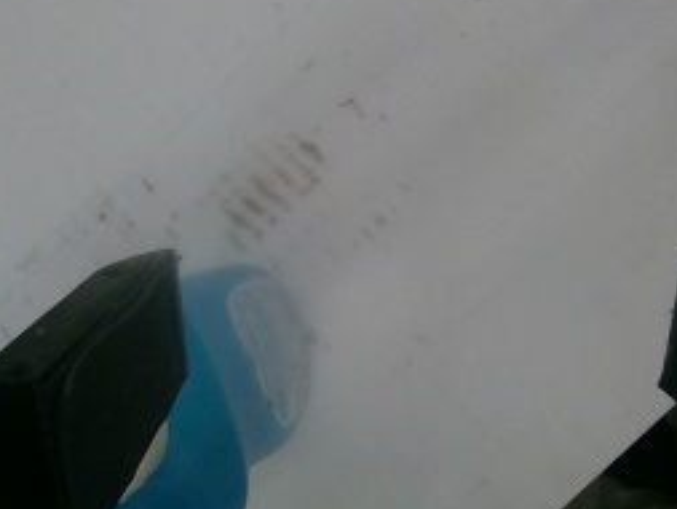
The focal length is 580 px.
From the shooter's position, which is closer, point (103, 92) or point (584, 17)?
point (584, 17)

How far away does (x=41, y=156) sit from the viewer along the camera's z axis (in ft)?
1.11

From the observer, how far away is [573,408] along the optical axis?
31.5cm

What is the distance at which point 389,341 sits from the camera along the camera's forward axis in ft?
1.06

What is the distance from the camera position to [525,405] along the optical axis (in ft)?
1.04

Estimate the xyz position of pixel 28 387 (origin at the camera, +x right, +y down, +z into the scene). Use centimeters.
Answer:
(-3.2, 1.4, 6.2)

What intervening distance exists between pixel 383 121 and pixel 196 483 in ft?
0.72

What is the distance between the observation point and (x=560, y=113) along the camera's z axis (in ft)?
1.03

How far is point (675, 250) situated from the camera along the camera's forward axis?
12.20 inches

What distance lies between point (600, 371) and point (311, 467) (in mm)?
168

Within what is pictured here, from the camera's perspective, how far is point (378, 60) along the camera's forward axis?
0.32 meters

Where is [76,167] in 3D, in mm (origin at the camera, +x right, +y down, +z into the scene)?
(-149, -50, 337)

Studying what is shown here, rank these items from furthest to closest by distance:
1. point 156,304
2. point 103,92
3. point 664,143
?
point 103,92, point 664,143, point 156,304

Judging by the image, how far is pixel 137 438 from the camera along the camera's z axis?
0.278ft

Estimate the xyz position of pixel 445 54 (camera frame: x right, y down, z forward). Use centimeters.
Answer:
(6.0, -11.1, 31.9)

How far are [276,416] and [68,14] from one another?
26.2 centimetres

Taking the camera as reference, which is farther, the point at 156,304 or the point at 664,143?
the point at 664,143

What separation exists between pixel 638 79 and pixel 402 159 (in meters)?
0.14

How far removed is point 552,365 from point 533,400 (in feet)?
0.07

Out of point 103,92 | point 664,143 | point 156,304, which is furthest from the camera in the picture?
point 103,92

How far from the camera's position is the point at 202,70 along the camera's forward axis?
33.0 cm

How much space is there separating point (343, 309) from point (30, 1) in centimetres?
25.4

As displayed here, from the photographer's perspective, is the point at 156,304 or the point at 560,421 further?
the point at 560,421
